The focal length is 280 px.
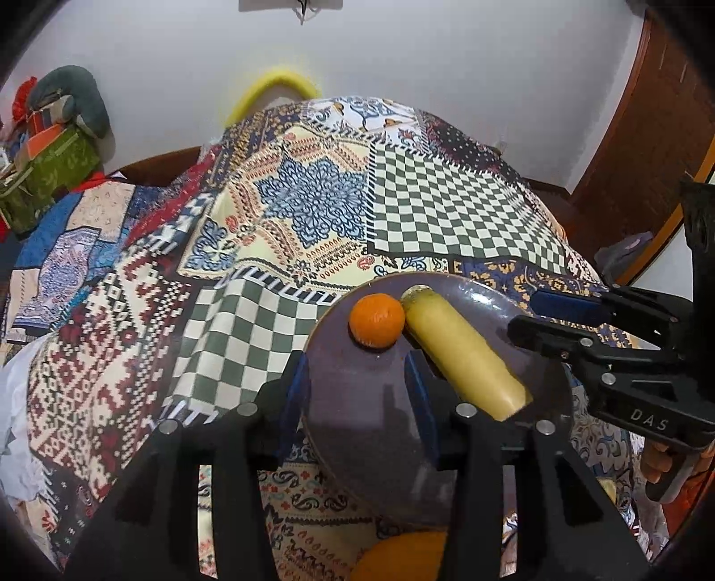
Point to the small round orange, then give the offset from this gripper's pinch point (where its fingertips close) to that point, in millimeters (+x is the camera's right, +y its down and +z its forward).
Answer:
[376,319], offset (11, -15, 43)

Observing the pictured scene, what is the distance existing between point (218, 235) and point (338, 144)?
201mm

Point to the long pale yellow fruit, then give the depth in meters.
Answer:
[464, 352], 0.160 meters

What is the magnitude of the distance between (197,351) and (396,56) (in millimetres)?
1314

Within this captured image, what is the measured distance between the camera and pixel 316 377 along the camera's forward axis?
6.21 inches

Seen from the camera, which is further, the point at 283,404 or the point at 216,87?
the point at 216,87

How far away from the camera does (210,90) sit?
2.701 feet

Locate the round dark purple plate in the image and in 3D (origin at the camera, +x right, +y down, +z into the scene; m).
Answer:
(482, 290), at (0.106, 0.002, 0.218)

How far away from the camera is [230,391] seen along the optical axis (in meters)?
0.142

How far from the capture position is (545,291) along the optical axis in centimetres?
14.9

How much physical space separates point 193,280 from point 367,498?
0.630 feet

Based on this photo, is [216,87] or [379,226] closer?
[379,226]

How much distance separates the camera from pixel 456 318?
17.6 centimetres

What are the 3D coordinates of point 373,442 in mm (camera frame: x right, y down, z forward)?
(9, 88, 139)

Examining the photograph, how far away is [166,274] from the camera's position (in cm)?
18.4

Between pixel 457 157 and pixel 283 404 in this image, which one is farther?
pixel 457 157

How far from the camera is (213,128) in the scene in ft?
3.230

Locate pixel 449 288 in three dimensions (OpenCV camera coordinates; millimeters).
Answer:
(75, 1, 218)

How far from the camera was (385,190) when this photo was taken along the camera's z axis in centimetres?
30.4

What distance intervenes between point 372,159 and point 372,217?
0.106 meters
